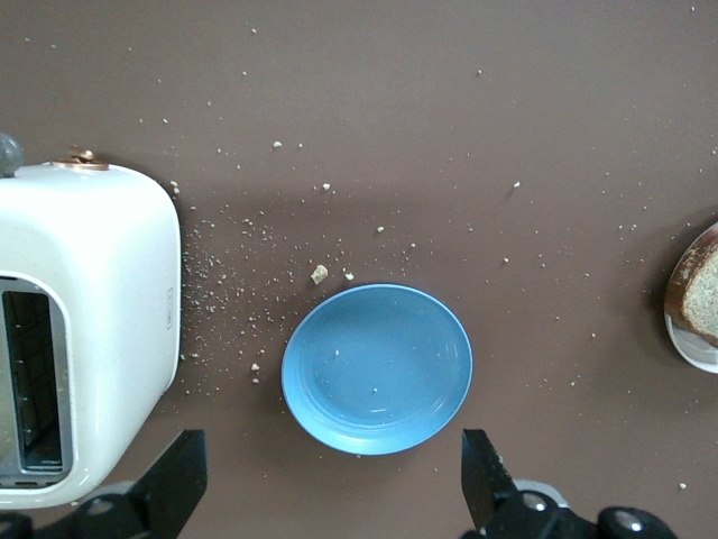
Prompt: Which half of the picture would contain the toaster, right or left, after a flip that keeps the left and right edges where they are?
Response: left

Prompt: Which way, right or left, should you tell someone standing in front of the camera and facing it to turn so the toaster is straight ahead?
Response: right

